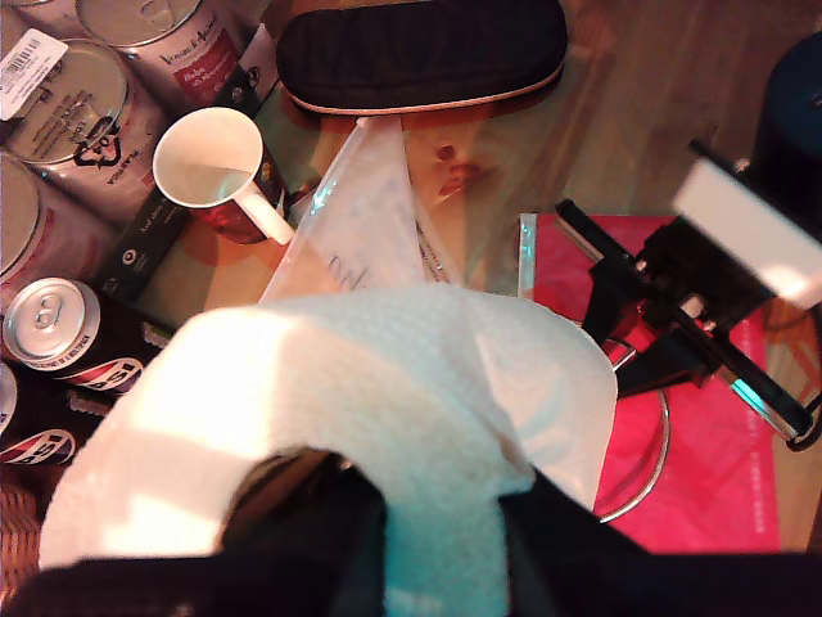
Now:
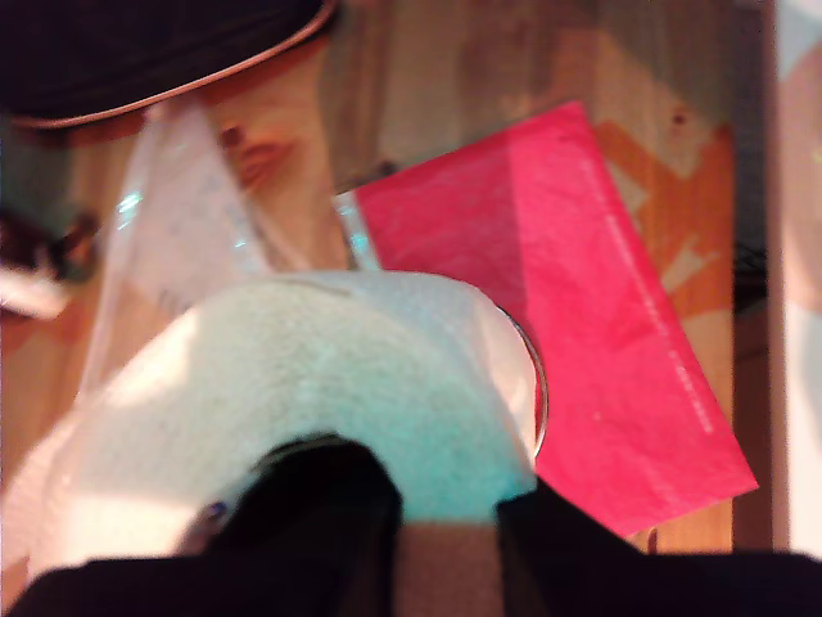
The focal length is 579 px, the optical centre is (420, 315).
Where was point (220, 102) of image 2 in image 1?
[447, 125]
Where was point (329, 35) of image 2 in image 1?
[548, 95]
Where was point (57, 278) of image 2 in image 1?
[284, 219]
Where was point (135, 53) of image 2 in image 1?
[399, 71]
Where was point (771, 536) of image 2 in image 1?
out of view
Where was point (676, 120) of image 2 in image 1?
out of view
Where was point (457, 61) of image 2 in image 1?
[648, 141]
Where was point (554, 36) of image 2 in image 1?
[737, 143]
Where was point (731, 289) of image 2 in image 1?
out of view
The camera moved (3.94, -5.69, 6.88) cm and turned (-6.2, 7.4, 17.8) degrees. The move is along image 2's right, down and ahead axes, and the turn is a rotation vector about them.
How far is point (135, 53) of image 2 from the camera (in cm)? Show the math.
In image 1: (399, 71)
Lens distortion: small
Without the rotation = (399, 71) rotated by (6.2, -7.4, -17.8) degrees = (231, 20)
Shift in x = 231 − 135 = 96 px
Pixels from centre = 231 − 420 = -189 px
Depth = (focal length × move right − pixels from centre × move ahead) / shift = (579 × 3.94 − (-189) × 6.88) / 96 = (2281.26 − (-1300.32)) / 96 = 3581.58 / 96 = 37.3 cm
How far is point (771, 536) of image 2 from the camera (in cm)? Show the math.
In image 1: out of view, so can't triangulate
Depth ≈ 34.0 cm
